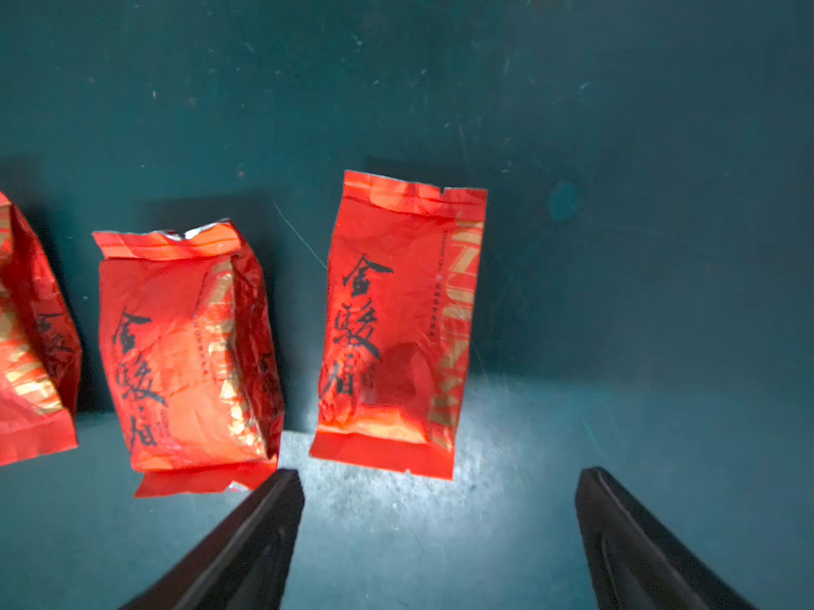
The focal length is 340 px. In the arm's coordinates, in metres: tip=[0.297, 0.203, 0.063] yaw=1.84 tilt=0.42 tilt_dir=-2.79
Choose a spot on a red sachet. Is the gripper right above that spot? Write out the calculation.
Red sachet: pixel (406, 248)
Where the gripper would land: (436, 445)
Gap right in the picture ≈ -0.011 m
Gap up in the picture ≈ 0.065 m
Picture right, in the arm's axes = (cos(yaw), sin(yaw)) = (cos(1.84), sin(1.84)) = (-0.266, 0.964)
Picture up, in the arm's axes = (-sin(yaw), cos(yaw)) = (-0.964, -0.266)
Move = gap right * picture right + gap up * picture up = -0.011 * (-0.266, 0.964) + 0.065 * (-0.964, -0.266) = (-0.060, -0.028) m
New position = tip + move = (0.297, 0.203) + (-0.060, -0.028) = (0.237, 0.175) m
Distance to move = sqrt((-0.060)^2 + (-0.028)^2) = 0.066 m
Lined up (within 0.02 m)? 0.066 >= 0.02, so no
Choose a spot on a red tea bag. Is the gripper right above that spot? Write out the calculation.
Red tea bag: pixel (185, 333)
Where the gripper would land: (436, 445)
Gap right in the picture ≈ -0.089 m
Gap up in the picture ≈ 0.037 m
Picture right, in the arm's axes = (cos(yaw), sin(yaw)) = (cos(1.84), sin(1.84)) = (-0.266, 0.964)
Picture up, in the arm's axes = (-sin(yaw), cos(yaw)) = (-0.964, -0.266)
Move = gap right * picture right + gap up * picture up = -0.089 * (-0.266, 0.964) + 0.037 * (-0.964, -0.266) = (-0.012, -0.096) m
New position = tip + move = (0.297, 0.203) + (-0.012, -0.096) = (0.285, 0.107) m
Distance to move = sqrt((-0.012)^2 + (-0.096)^2) = 0.097 m
Lined up (within 0.02 m)? 0.097 >= 0.02, so no
